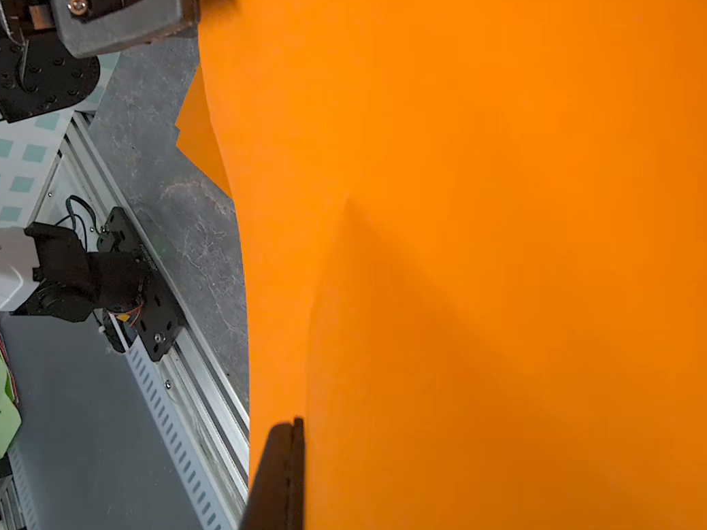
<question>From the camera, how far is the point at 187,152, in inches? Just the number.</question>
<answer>20.0</answer>
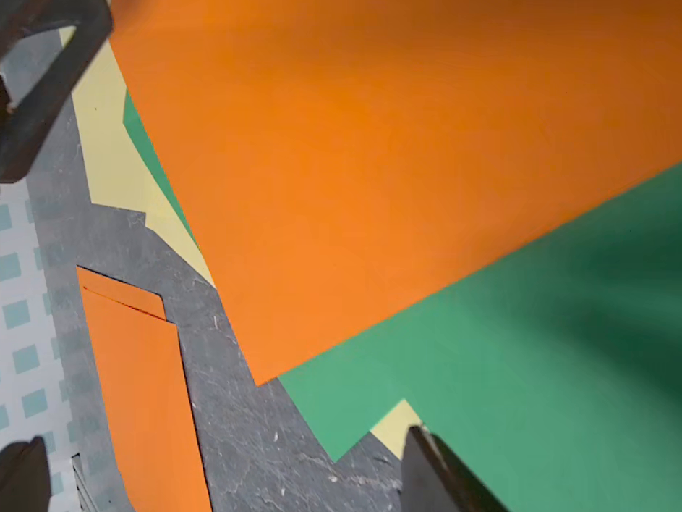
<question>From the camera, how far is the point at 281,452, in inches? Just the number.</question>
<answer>8.5</answer>
